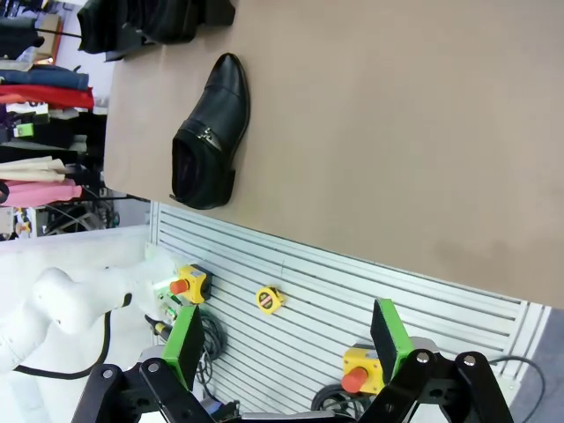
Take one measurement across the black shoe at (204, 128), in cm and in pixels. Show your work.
True size ~ 10.1 cm
Opposite edges: (182, 123), (241, 138)
Apparent size = sqrt((241 - 182)**2 + (138 - 123)**2) = 61 px
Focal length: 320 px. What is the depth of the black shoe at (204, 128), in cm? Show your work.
Depth = focal length * true size / apparent size = 320 * 10.1 / 61 = 53.0 cm
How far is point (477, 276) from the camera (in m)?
0.341
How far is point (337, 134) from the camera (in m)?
0.436
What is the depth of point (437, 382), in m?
0.086
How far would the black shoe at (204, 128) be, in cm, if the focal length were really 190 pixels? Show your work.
Depth = focal length * true size / apparent size = 190 * 10.1 / 61 = 31.5 cm
